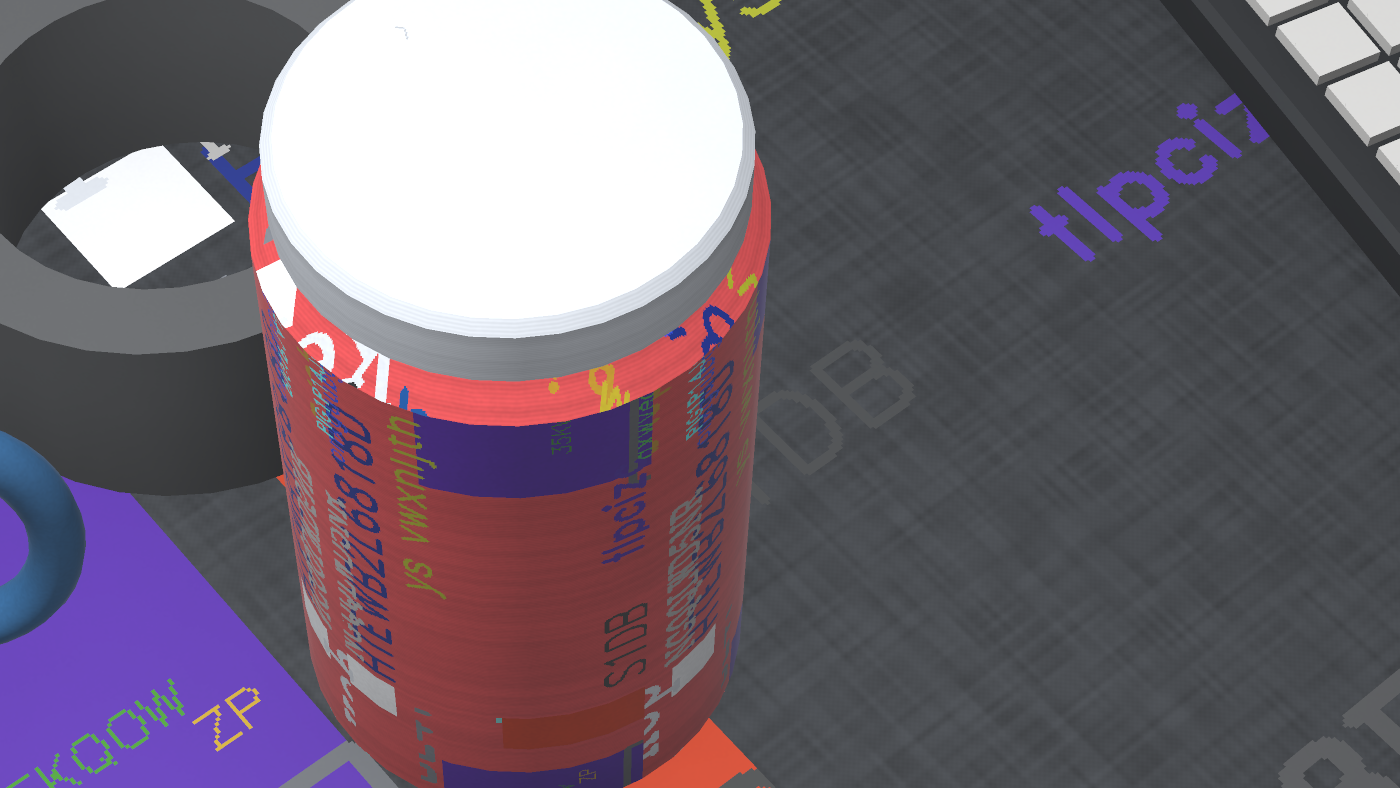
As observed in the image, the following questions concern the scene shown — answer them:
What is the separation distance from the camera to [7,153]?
0.627 m

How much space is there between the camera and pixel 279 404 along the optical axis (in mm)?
502

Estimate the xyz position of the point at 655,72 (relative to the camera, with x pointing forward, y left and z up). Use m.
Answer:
(0.478, 0.007, 0.050)

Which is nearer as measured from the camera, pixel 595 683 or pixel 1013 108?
pixel 595 683

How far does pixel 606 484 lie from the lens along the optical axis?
482mm

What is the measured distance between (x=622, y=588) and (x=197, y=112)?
7.68 inches

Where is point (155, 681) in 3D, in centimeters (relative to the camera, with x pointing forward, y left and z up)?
(58.6, 10.4, -5.5)

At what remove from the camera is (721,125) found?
47.3 centimetres

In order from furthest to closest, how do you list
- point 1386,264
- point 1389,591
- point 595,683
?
point 1386,264, point 1389,591, point 595,683

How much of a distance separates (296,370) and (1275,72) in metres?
0.271

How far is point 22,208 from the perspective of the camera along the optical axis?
642 millimetres

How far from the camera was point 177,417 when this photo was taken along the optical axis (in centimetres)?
58.8

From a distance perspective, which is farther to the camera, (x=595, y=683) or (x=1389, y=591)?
(x=1389, y=591)

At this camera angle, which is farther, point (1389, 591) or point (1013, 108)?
point (1013, 108)

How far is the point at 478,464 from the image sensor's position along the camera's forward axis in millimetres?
472

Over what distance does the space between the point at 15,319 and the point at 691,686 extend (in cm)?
14.4

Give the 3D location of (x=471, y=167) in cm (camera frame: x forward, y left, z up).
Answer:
(46.7, 3.5, 3.4)

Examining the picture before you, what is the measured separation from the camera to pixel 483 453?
18.50 inches

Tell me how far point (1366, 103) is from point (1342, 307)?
46 millimetres

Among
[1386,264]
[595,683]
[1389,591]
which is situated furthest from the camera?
[1386,264]

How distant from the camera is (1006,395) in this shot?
0.630 metres

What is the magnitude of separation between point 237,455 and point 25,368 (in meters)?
0.045

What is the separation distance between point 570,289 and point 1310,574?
21.4cm
